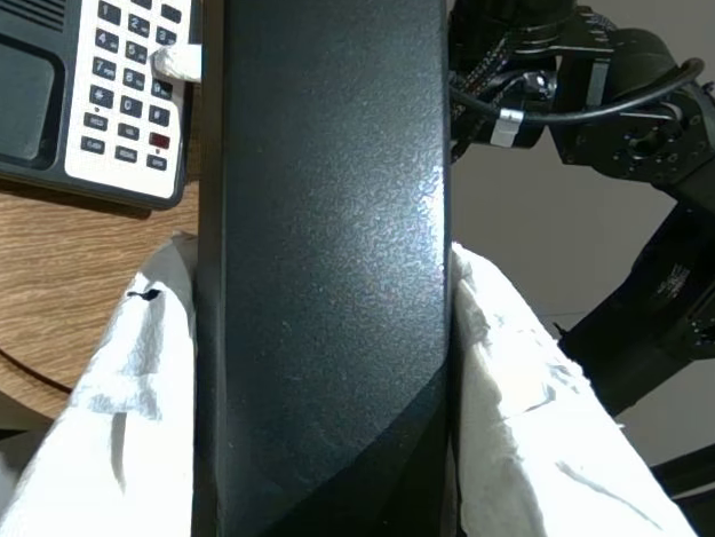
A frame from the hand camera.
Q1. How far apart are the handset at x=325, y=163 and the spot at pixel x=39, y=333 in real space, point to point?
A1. I'd say 12.9 in.

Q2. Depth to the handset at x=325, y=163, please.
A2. Approximately 3.9 in.

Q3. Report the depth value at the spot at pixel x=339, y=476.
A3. Looks like 3.7 in.

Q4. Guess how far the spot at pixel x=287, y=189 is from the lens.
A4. That's 3.8 in.

